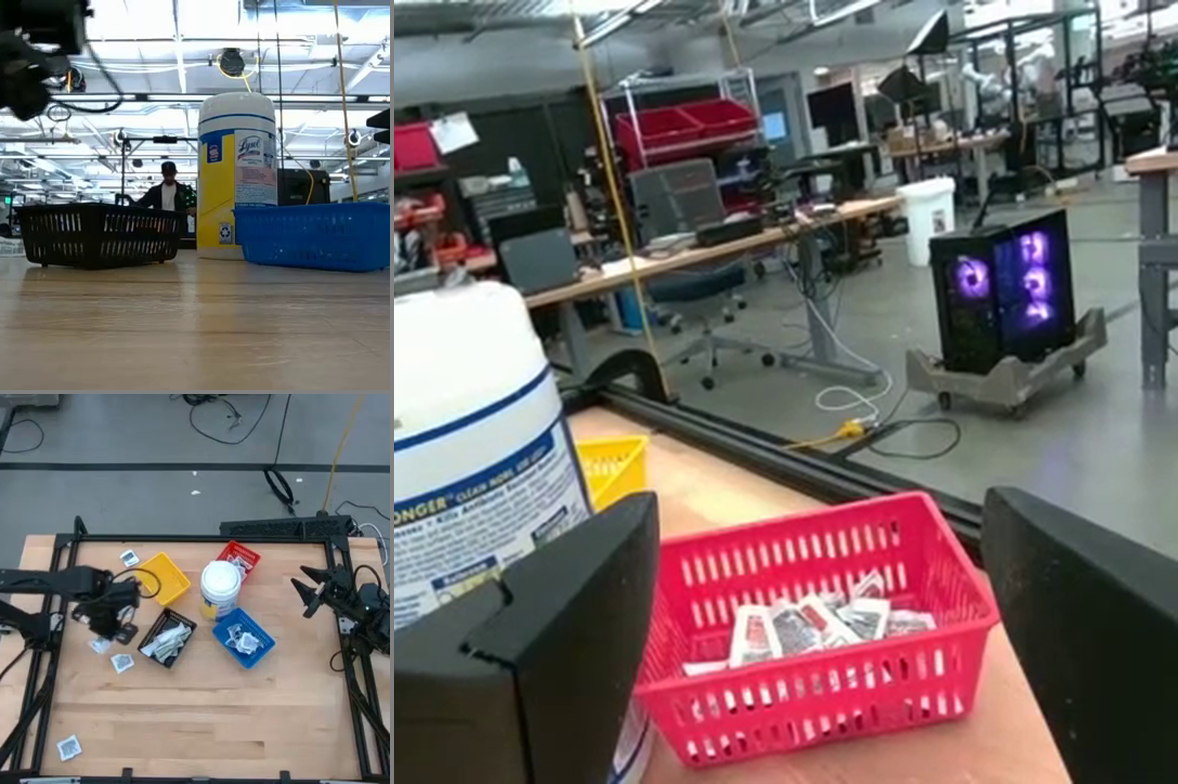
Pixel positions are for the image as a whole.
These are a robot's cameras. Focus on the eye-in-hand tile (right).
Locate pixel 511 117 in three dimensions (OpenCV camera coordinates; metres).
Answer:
(-1.476, -1.473, 3.676)

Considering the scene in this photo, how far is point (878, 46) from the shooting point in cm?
485.6

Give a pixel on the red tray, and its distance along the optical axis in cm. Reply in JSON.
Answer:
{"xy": [810, 622], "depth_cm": 33.5}

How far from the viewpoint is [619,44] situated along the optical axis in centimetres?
440.8

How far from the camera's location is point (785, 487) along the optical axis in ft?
1.722

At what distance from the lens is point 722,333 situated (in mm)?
3735

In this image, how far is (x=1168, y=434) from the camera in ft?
6.700

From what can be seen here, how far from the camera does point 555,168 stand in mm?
3772

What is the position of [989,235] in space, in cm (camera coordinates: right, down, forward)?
(63.8, -49.1, 225.8)

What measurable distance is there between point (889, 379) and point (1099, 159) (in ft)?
9.294

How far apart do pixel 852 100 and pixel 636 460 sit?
14.687 ft

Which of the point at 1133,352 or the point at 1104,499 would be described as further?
the point at 1133,352

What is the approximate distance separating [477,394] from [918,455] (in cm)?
208.2

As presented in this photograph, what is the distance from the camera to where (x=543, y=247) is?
2.053 meters

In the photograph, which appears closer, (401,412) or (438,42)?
(401,412)

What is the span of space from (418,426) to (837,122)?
473.5cm

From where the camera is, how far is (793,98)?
4.493 metres

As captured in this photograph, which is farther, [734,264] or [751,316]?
[751,316]
